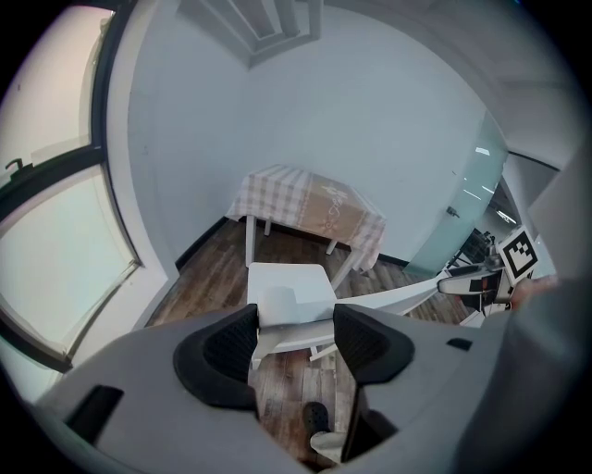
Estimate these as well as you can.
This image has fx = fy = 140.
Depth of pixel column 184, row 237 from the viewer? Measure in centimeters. Its depth is about 88.1 cm.
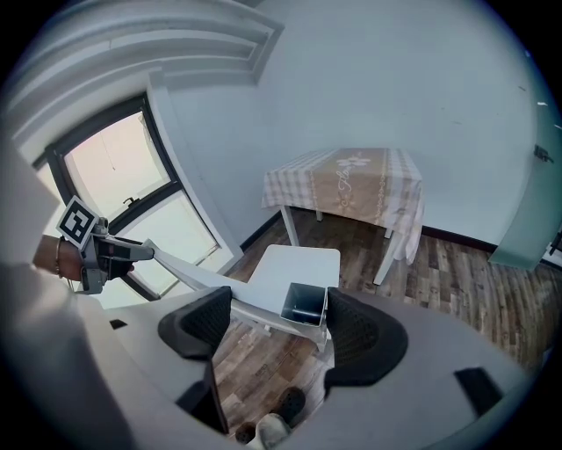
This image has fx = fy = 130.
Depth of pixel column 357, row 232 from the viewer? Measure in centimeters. Its depth is about 119.0 cm.
